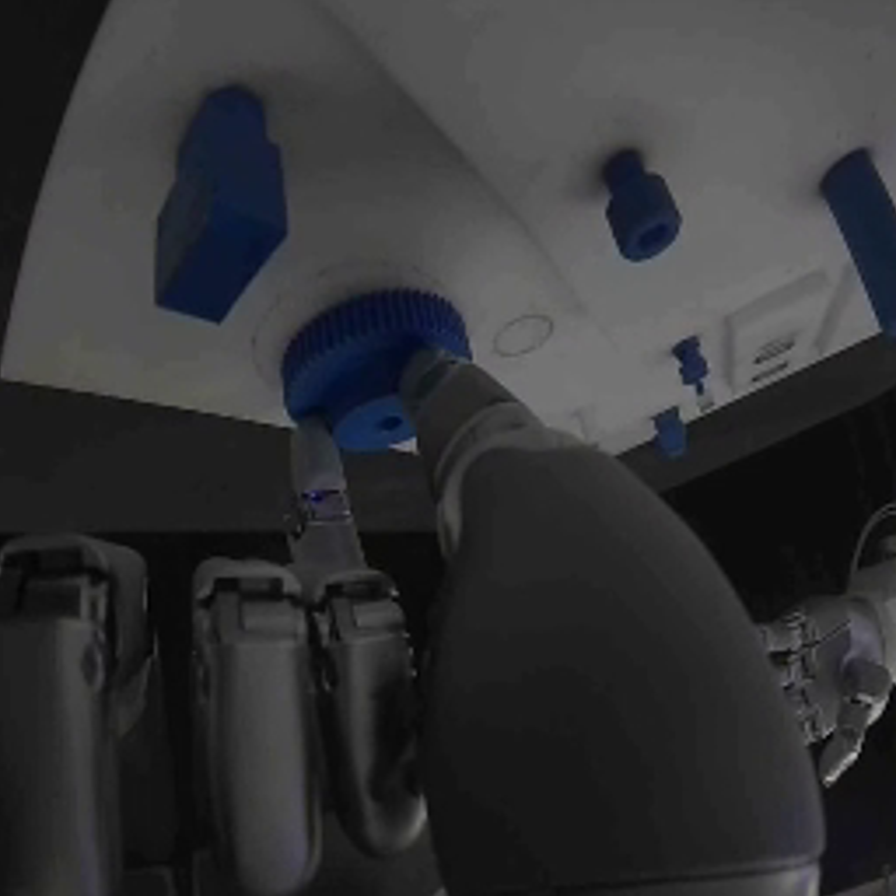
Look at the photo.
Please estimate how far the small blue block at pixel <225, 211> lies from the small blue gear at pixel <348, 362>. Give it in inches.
2.9 inches
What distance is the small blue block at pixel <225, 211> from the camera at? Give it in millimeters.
55 millimeters
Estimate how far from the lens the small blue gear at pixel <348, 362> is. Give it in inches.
5.1 inches
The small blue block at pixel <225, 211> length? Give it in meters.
0.031 meters
